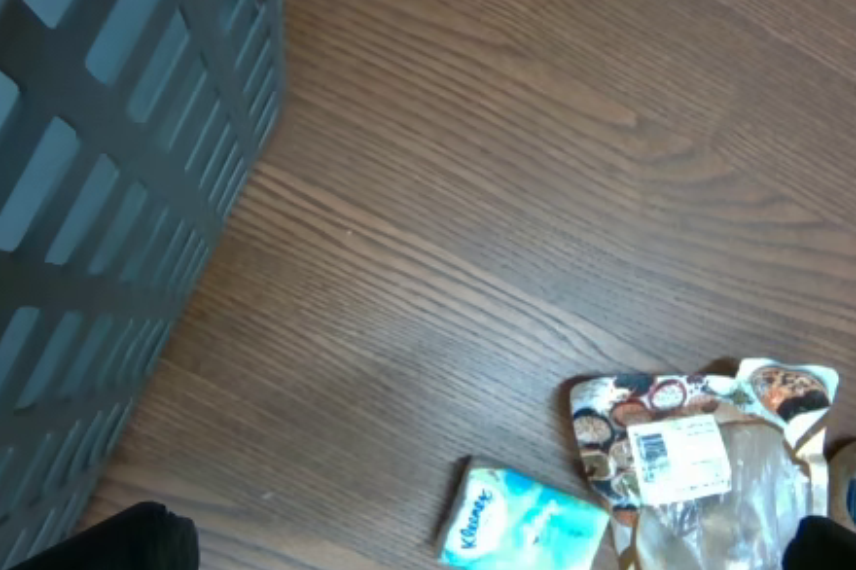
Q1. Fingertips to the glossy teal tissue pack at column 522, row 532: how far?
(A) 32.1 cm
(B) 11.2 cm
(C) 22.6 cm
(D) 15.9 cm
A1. (C)

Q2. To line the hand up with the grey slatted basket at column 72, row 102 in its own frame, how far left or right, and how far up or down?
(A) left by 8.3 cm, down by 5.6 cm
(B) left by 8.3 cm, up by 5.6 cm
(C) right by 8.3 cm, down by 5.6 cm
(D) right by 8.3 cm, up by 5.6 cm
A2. (B)

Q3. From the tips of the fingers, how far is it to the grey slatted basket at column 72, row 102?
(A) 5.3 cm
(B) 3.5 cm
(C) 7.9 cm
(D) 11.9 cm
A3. (D)

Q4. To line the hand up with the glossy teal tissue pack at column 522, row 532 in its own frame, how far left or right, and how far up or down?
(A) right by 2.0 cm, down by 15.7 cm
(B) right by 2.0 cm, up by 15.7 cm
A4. (A)

